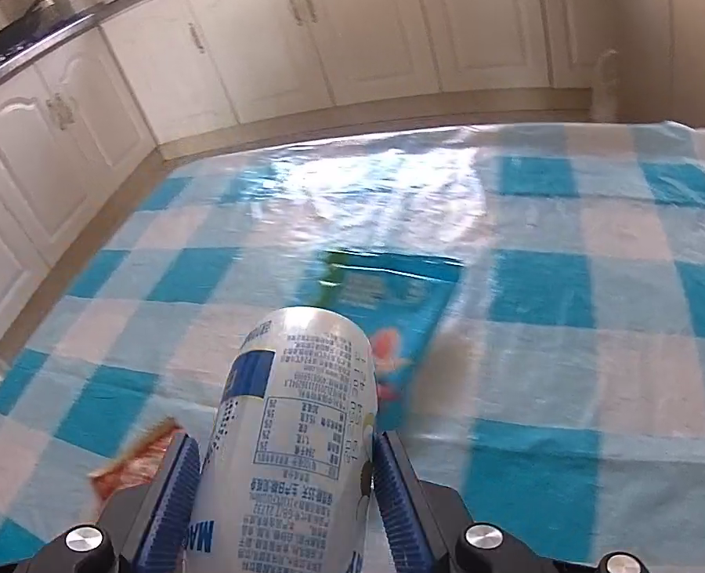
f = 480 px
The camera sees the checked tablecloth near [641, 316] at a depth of 8.5 inches.
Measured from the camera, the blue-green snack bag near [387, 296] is 9.3 inches away.
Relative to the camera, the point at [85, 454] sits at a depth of 8.7 inches.
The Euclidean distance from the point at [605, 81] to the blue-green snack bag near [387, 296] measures 52.7 inches.
